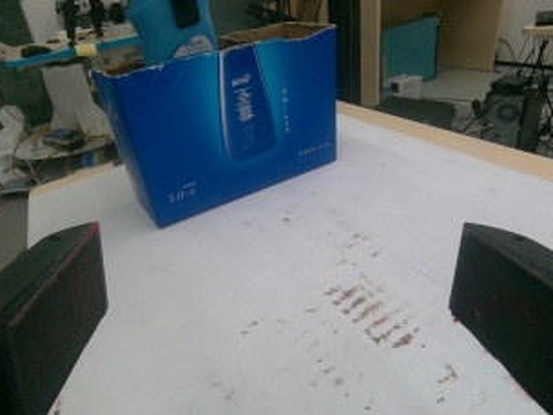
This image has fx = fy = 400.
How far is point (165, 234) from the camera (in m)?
0.444
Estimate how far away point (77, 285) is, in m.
0.077
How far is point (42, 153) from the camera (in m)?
3.325
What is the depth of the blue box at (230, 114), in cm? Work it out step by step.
Real size ≈ 15.9 cm
Edges: (214, 54), (251, 190)
Apparent size = √((251 - 214)² + (190 - 54)²) = 141 px
Depth = focal length · real size / apparent size = 400 · 15.9 / 141 = 45.1 cm
